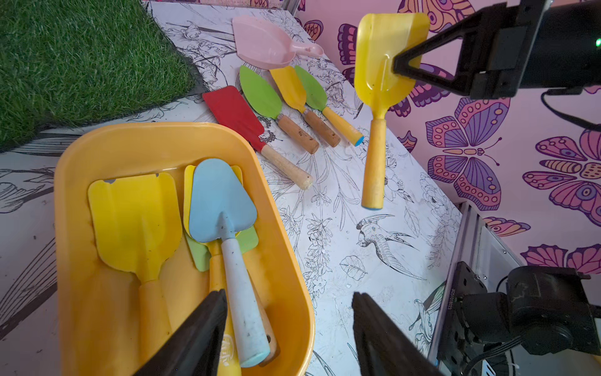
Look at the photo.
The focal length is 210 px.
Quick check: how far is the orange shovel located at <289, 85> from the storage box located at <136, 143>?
28.9 centimeters
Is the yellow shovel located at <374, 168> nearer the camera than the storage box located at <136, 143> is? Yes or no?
no
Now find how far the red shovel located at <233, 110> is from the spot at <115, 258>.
22.5 centimeters
